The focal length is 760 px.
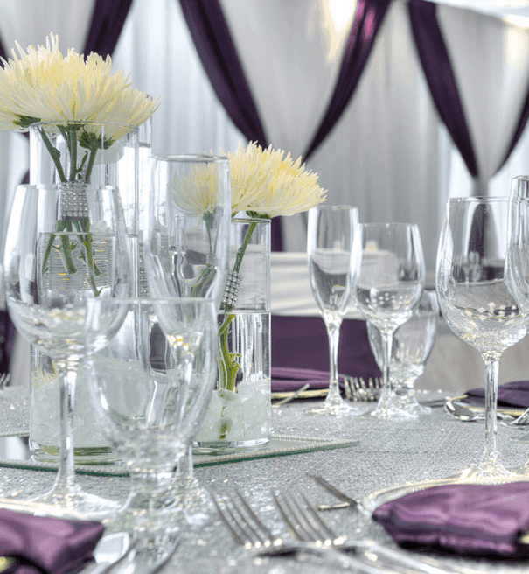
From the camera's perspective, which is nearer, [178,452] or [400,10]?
[178,452]

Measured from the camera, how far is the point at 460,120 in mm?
6332

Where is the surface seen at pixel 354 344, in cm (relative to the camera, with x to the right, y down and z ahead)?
(27, 17, 227)

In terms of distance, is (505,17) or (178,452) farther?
(505,17)

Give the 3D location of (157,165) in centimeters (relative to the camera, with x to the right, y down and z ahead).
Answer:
(-9, -11, 66)

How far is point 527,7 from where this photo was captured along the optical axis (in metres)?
6.13

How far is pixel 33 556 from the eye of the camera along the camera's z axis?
46cm

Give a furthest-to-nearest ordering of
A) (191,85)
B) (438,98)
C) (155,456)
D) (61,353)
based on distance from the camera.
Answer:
(438,98)
(191,85)
(61,353)
(155,456)

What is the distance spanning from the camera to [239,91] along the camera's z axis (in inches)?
203

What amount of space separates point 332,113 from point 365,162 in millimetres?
833

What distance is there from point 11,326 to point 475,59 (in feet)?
16.2

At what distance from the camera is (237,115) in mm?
5148

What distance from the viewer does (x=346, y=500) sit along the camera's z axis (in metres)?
0.61

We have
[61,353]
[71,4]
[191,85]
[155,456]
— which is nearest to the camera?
[155,456]

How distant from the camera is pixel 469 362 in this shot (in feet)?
7.88

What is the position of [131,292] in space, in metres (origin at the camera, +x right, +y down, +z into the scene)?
(-0.11, 0.00, 0.63)

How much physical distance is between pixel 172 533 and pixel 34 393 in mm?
312

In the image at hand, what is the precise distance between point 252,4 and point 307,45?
0.56 metres

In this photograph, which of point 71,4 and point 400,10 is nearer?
point 71,4

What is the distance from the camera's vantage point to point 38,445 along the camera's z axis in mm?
778

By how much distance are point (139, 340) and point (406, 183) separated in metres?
5.89

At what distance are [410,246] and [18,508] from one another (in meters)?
0.71

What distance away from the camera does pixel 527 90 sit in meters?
6.79
